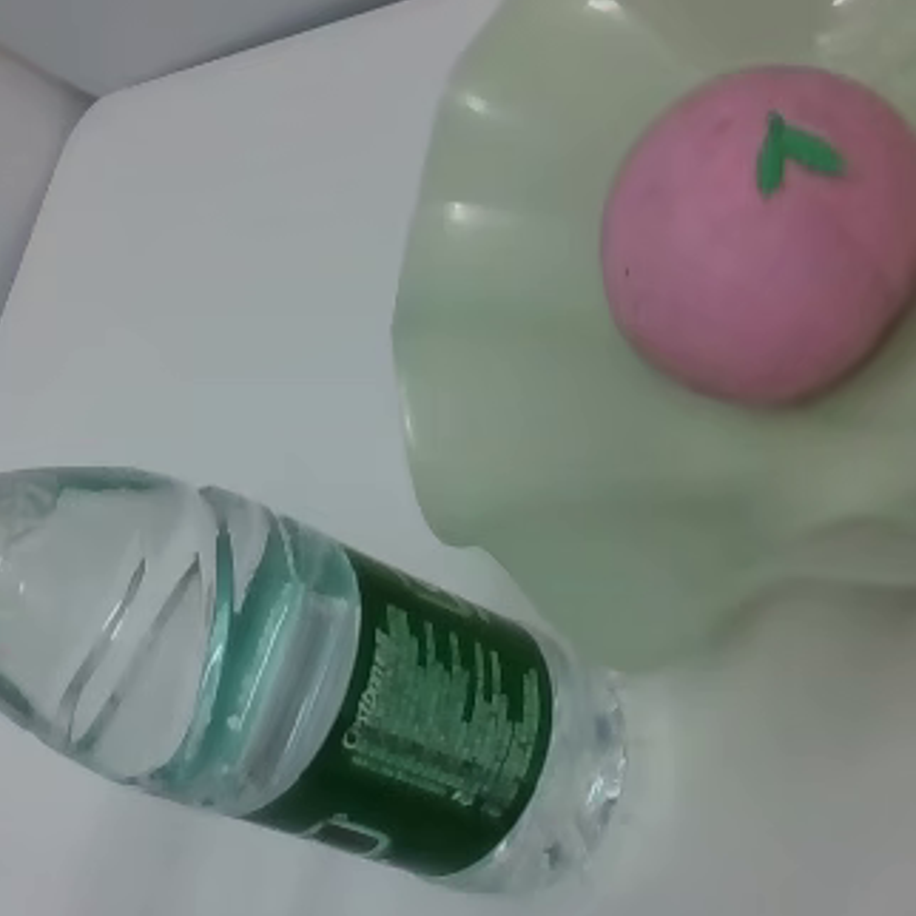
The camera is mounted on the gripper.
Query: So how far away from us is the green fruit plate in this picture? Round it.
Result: 35 cm
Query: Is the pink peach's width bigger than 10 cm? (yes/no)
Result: No
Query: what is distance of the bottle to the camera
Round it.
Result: 32 cm
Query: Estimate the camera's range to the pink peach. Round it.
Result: 33 cm
